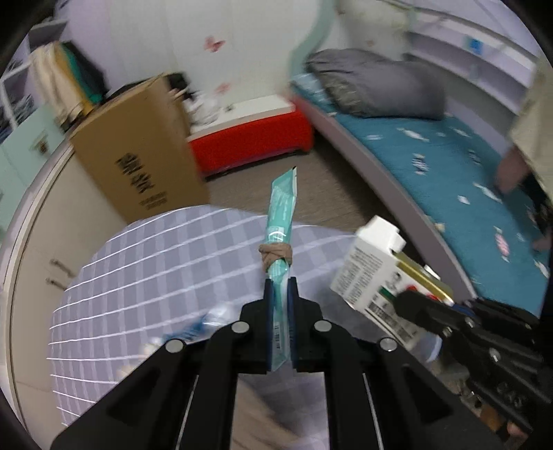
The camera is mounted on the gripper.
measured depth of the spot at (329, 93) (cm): 102.3
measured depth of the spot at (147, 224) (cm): 29.2
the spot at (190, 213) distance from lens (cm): 29.4
